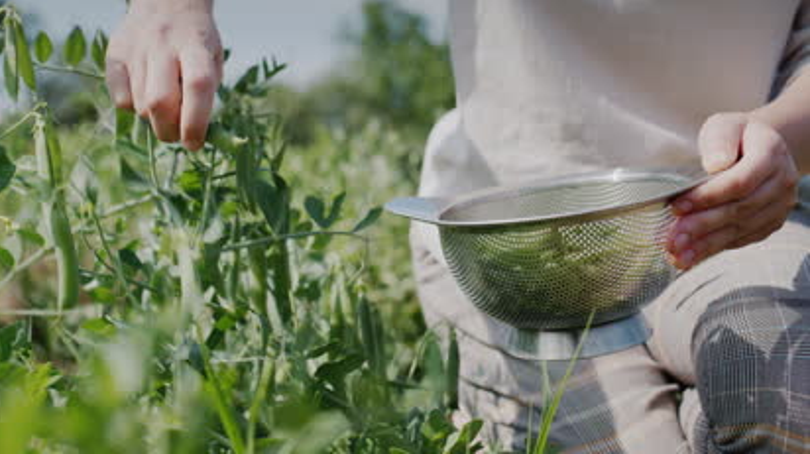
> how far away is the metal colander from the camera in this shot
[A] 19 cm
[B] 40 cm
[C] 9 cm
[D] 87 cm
[D] 87 cm
